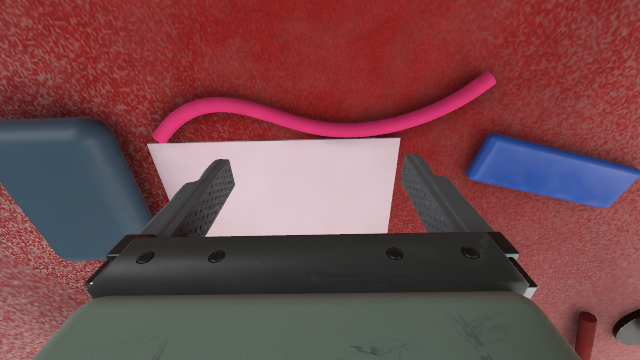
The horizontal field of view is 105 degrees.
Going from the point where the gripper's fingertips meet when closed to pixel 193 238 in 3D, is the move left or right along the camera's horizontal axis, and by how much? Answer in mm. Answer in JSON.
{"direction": "left", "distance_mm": 37}

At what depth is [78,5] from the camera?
9.08 inches

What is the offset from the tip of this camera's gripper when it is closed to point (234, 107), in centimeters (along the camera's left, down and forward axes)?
(8.7, -6.9, 9.7)

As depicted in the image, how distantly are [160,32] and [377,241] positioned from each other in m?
0.288

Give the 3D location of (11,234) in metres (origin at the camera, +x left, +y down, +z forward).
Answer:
(0.462, 0.082, 0.374)

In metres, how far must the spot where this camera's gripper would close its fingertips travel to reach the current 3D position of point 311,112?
0.134

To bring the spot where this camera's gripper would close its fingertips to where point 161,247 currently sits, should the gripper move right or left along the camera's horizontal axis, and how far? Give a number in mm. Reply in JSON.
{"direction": "left", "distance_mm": 45}

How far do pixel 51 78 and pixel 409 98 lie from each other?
14.97 inches

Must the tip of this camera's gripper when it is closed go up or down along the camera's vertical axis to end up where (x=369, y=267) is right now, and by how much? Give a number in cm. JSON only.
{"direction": "down", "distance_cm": 3.0}

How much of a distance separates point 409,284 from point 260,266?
3.9 centimetres

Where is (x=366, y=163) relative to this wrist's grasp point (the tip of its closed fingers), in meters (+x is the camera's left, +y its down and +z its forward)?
(-0.059, -0.014, 0.142)

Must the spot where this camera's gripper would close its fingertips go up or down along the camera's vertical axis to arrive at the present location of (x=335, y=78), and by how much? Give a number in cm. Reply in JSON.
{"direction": "up", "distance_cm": 9.9}

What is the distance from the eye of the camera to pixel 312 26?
0.778 ft

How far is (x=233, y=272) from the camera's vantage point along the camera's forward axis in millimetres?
66

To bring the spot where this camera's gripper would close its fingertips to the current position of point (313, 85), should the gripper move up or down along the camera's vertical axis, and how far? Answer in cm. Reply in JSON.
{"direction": "up", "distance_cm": 9.3}

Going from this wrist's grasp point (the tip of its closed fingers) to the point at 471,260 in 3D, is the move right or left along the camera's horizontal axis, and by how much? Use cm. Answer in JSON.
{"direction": "right", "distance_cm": 4.3}

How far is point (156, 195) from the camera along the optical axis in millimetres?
336

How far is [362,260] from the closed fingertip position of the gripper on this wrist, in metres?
0.101

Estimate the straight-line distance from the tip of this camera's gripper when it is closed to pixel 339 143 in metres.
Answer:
0.137

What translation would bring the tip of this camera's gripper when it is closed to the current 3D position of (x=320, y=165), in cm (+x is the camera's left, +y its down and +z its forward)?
(-0.3, -1.1, 14.4)
